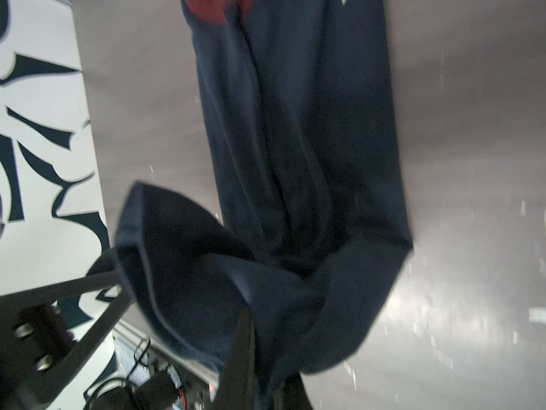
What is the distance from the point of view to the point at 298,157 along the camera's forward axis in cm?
21.9

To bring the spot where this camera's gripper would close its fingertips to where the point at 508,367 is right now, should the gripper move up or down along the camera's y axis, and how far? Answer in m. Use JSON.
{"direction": "down", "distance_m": 0.060}

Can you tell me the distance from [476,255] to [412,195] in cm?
5.9

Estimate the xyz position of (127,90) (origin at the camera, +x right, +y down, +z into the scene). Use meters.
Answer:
(-0.273, -0.204, 0.445)

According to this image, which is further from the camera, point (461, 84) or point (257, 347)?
point (461, 84)

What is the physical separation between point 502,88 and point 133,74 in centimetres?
50.9

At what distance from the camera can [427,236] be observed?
0.590ft

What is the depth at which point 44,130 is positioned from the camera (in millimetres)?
530

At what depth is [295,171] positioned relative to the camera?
22.3 centimetres

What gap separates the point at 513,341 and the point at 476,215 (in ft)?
0.29

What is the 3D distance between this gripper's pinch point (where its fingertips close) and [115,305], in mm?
136

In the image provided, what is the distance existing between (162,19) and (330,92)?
1.011ft

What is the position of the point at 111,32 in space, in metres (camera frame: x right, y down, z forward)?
(-0.307, -0.308, 0.451)

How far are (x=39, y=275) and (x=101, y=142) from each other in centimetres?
31.3

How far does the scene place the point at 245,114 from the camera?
0.24 m

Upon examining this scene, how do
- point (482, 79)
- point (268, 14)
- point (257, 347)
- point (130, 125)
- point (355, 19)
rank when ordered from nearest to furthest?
1. point (257, 347)
2. point (482, 79)
3. point (355, 19)
4. point (268, 14)
5. point (130, 125)

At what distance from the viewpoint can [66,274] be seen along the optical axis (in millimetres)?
573

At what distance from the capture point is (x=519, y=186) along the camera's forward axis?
14.4 cm

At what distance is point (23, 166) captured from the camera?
0.51m

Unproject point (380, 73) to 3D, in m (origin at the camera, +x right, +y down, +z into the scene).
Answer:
(0.085, -0.097, 0.177)

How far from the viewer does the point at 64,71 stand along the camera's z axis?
1.801 feet

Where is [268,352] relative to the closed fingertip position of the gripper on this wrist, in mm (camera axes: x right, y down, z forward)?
(-4, -6, -19)

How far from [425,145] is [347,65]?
8.7cm

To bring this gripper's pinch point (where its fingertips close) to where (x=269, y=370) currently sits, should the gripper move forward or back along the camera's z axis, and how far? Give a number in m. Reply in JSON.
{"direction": "back", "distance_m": 0.026}

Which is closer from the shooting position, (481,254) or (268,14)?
(481,254)

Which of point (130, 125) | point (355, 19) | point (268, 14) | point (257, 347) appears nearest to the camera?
point (257, 347)

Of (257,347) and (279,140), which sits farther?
(279,140)
